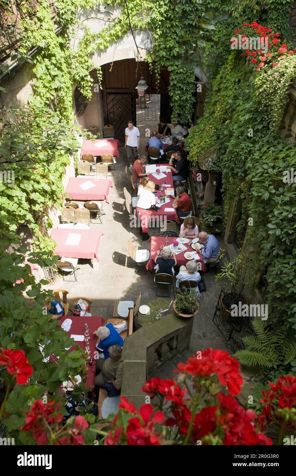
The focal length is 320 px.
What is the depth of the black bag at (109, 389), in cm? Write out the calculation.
Opposite edges: (103, 384), (118, 396)
True size ≈ 35.2 cm
Size in pixels = √((118 - 103)² + (396 - 384)²) = 19 px
Depth = focal length · true size / size in pixels = 320 · 35.2 / 19 = 592.8 cm
